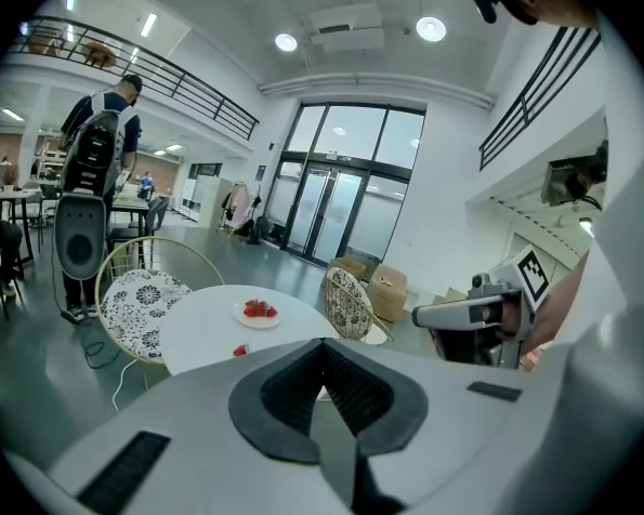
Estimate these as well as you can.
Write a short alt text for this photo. Gripper's view of a round white table in a large open room with tall glass doors.
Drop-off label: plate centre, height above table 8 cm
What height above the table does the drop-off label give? The label gives a height of 8 cm above the table.
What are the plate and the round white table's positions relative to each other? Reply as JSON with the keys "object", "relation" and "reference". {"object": "plate", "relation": "on", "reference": "round white table"}
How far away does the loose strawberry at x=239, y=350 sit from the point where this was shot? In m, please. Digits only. 0.30
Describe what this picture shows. A wide-angle view past a gripper's dark jaws shows a bright, high-ceilinged room with a small round table, patterned chairs, tall glass doors and a person wearing a backpack.
